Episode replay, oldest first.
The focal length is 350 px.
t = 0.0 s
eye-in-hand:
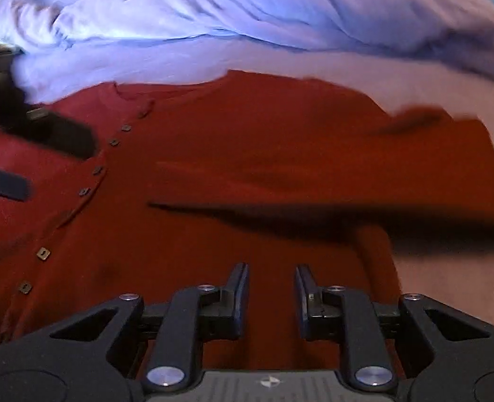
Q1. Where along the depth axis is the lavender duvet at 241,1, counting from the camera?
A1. Looks like 565 mm.

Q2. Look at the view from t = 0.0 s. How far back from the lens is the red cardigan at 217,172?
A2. Around 275 mm.

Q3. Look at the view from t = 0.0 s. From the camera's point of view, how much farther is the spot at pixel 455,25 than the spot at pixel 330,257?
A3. The spot at pixel 455,25 is 174 mm farther back.

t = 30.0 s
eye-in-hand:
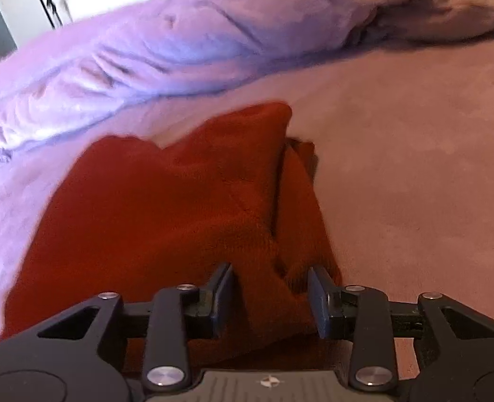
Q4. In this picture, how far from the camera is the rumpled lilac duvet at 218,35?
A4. Looks like 460 mm.

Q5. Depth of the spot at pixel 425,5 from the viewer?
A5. The spot at pixel 425,5 sits about 340 mm away.

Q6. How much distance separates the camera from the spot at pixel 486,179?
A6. The spot at pixel 486,179 sits about 195 mm away.

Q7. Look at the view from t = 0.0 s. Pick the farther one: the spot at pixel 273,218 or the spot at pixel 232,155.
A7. The spot at pixel 232,155 is further.

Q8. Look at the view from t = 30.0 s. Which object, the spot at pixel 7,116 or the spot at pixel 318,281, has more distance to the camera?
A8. The spot at pixel 7,116 lies farther out.

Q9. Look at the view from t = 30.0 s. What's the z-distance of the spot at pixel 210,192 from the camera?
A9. The depth is 188 mm.

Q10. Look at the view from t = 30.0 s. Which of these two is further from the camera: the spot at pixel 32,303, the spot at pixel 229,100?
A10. My answer is the spot at pixel 229,100.

